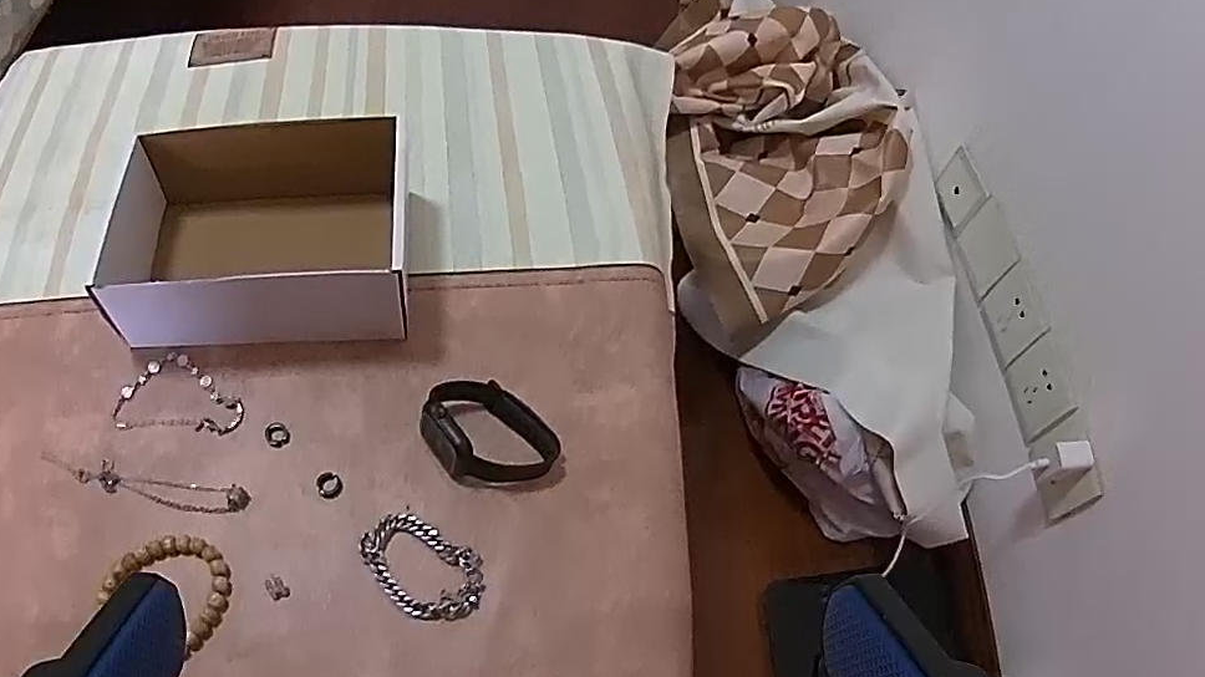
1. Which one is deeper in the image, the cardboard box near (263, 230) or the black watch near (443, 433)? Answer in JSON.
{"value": "cardboard box"}
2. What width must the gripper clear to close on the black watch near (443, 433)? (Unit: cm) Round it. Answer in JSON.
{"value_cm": 7}
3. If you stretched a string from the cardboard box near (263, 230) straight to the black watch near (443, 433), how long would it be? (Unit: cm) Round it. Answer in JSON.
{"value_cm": 20}
